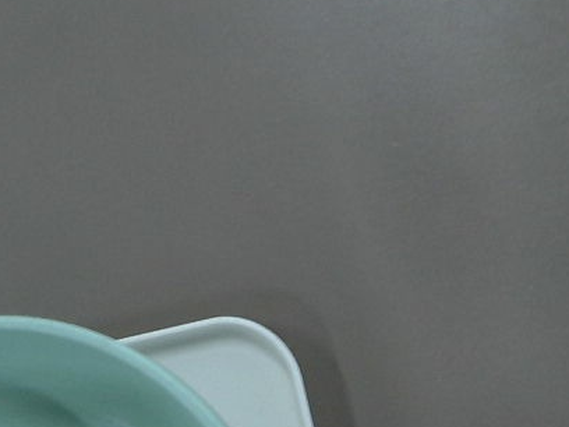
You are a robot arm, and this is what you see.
Euclidean point x=162, y=318–point x=135, y=109 (centimeters): 10.5
point x=141, y=101 depth (from camera) (centimeters): 32.0
point x=545, y=249 → point x=183, y=376 length (centimeters): 17.0
distance from camera to point x=187, y=341 (centimeters): 29.9
camera depth of point x=183, y=376 (centimeters): 29.8
measured depth of point x=162, y=318 (centimeters): 30.6
